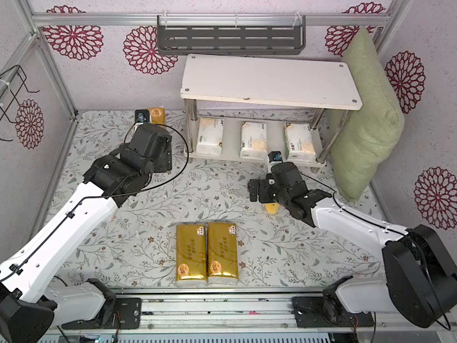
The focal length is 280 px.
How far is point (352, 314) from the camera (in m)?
0.62
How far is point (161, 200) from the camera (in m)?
0.97
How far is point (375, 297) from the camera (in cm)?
54.3
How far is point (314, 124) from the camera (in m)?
1.08
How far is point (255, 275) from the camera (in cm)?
82.0
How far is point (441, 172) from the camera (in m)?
0.79
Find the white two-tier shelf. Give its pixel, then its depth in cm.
(323, 85), 82.6 cm
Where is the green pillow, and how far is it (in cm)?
(365, 136), 77.6 cm
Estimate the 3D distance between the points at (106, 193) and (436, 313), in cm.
53.2
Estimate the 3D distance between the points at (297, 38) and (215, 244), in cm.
70.9
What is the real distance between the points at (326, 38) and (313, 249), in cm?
73.3
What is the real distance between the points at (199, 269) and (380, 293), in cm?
41.1
